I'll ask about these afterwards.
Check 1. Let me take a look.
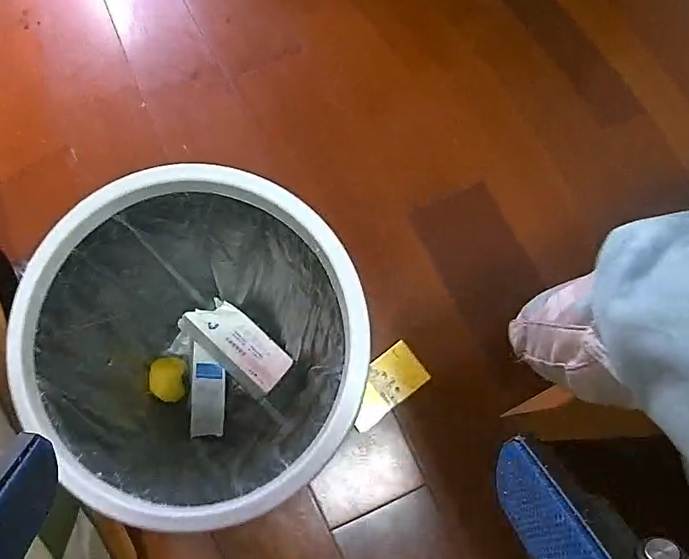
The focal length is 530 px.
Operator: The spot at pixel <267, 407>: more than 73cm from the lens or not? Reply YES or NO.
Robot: NO.
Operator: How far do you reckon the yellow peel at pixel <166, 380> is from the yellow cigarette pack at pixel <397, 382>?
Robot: Around 25.4cm.
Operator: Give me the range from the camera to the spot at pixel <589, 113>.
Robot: Around 72.5cm.
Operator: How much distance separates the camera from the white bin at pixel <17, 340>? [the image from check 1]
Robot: Around 30.8cm.
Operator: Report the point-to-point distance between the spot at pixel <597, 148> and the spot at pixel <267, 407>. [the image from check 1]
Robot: Around 59.2cm.
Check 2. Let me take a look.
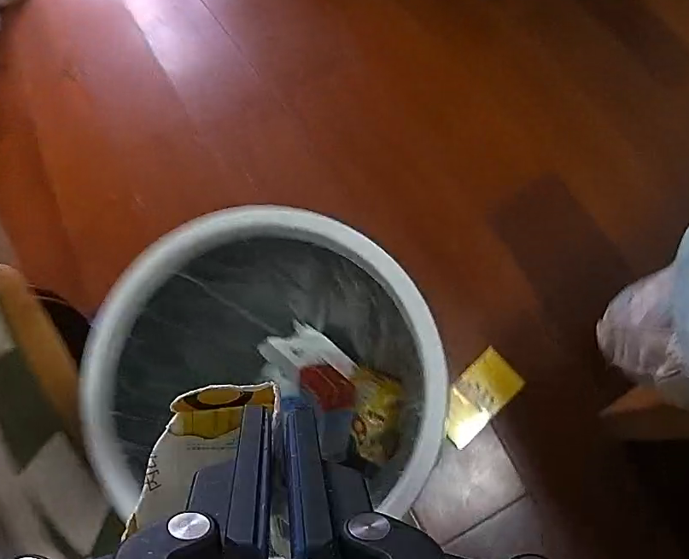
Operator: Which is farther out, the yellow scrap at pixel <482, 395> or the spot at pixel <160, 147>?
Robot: The spot at pixel <160, 147>.
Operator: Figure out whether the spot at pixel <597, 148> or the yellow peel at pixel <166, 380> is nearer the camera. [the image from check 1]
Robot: The yellow peel at pixel <166, 380>.
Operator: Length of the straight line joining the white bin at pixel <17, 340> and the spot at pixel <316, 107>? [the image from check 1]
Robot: Around 50.6cm.
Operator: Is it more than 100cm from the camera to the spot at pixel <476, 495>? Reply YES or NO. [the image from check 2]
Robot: NO.
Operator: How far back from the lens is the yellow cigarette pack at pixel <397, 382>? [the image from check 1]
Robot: Around 58.8cm.
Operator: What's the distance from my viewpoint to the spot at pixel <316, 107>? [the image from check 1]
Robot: Around 68.9cm.
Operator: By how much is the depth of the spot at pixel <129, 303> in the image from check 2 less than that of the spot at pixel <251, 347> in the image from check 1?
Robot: 14.9cm.
